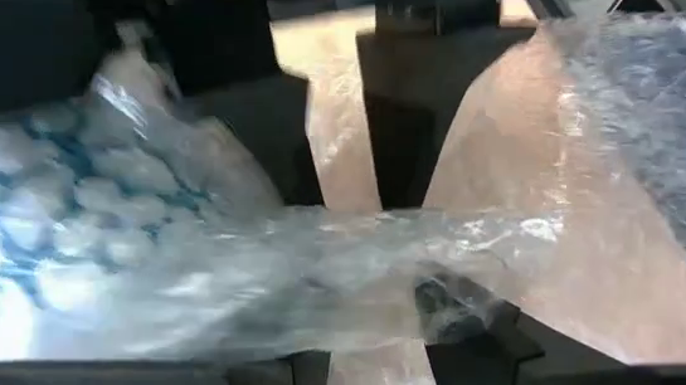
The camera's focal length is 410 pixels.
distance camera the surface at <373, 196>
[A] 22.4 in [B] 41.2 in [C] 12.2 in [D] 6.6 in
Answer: [D]
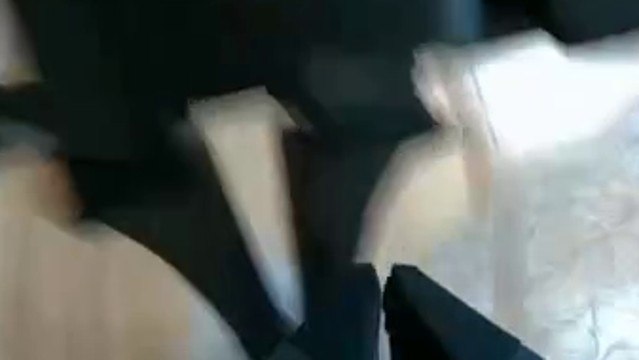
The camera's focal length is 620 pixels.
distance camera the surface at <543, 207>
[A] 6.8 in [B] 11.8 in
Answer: [B]
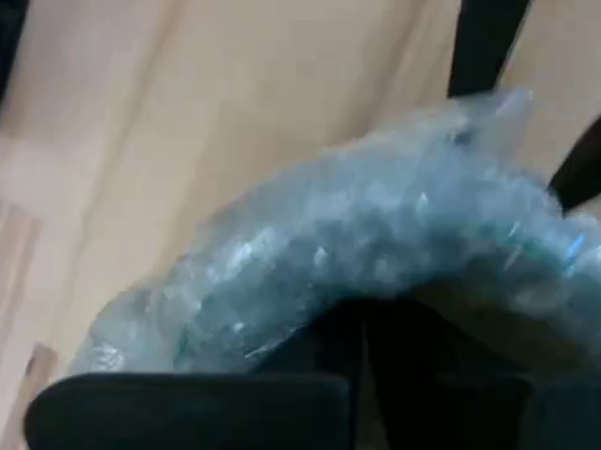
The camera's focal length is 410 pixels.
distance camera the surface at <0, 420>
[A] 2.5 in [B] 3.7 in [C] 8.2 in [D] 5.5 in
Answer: [C]
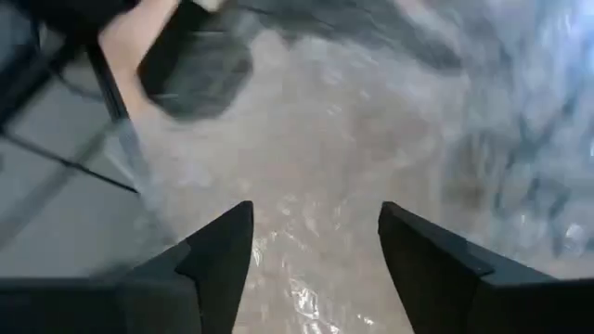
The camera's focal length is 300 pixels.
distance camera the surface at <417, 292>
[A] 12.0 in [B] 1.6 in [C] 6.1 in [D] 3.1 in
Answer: [D]
